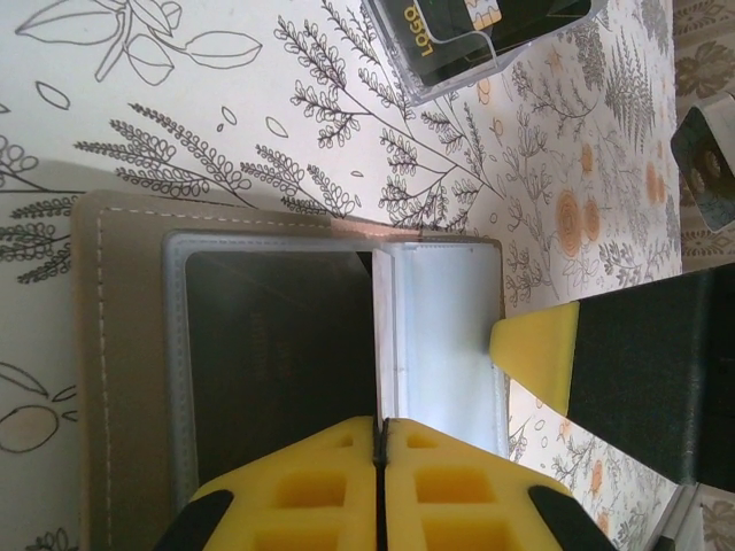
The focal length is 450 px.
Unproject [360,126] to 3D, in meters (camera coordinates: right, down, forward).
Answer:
(-0.003, -0.045, 0.136)

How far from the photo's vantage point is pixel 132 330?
0.085 m

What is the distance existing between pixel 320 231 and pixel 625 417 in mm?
101

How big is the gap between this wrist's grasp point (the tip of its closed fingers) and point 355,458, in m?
0.023

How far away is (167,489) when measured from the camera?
8.7 centimetres

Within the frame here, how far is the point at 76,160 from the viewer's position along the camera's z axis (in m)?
0.082

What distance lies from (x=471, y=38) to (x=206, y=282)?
0.359ft

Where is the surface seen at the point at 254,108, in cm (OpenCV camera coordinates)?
(-2.9, -4.1, 10.9)

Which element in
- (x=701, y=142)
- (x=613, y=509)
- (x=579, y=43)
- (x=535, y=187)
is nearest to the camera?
(x=701, y=142)

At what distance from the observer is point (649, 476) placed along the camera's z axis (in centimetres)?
37.8

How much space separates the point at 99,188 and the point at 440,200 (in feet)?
0.369

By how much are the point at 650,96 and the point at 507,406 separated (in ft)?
1.248

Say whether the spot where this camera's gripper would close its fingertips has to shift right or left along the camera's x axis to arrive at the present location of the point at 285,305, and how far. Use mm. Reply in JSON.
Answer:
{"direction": "left", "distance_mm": 23}

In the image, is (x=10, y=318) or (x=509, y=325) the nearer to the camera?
(x=10, y=318)

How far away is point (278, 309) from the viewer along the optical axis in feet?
0.356

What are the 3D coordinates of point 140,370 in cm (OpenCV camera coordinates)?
(-4.4, 1.8, 8.5)

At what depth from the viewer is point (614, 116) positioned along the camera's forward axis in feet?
1.090

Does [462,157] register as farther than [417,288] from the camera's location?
Yes

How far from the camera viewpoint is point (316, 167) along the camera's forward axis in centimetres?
12.3

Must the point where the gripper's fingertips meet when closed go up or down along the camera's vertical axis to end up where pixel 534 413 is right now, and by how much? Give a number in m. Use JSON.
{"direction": "down", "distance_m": 0.033}

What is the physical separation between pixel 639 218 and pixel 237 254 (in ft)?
1.239

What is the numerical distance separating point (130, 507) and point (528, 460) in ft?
0.600

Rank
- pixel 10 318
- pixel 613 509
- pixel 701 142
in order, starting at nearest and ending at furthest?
1. pixel 10 318
2. pixel 701 142
3. pixel 613 509

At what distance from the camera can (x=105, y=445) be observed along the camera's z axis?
81 mm

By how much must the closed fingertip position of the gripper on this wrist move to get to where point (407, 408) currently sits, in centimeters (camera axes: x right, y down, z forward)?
(0.9, 0.7, 4.8)

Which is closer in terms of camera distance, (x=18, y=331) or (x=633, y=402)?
(x=18, y=331)

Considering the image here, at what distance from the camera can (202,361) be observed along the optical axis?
0.309 feet
